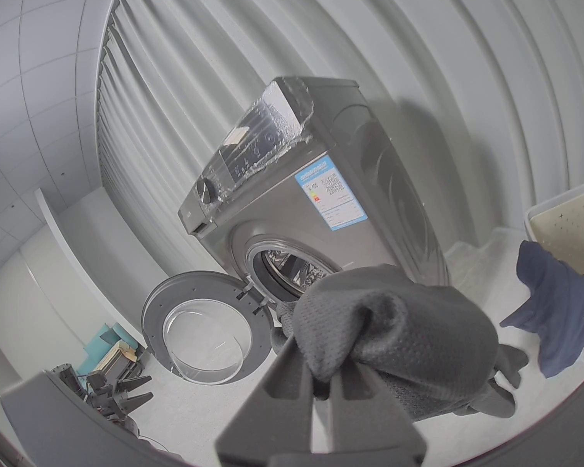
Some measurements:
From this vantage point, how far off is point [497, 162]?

49.2 cm

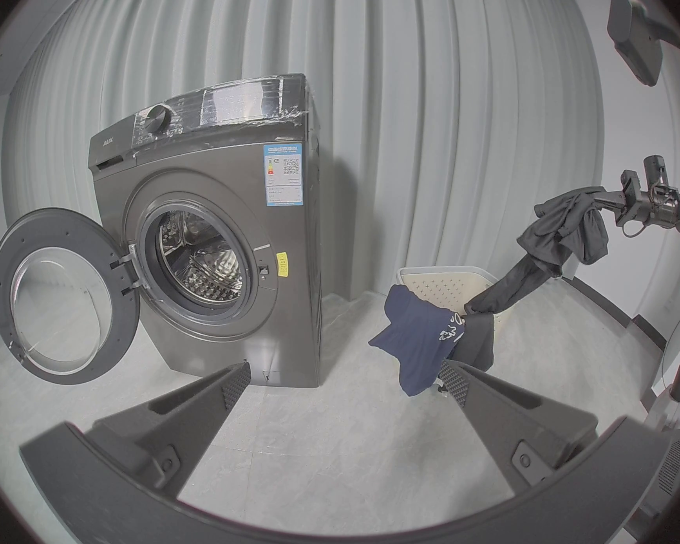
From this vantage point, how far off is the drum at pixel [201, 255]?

71.7 cm

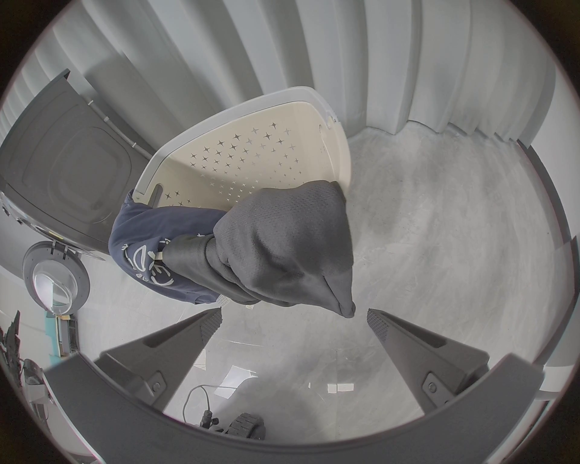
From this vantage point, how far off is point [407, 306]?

33.7 cm

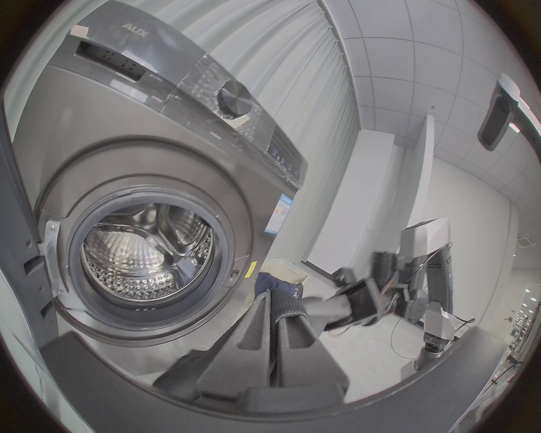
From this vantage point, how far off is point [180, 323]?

28.8 cm

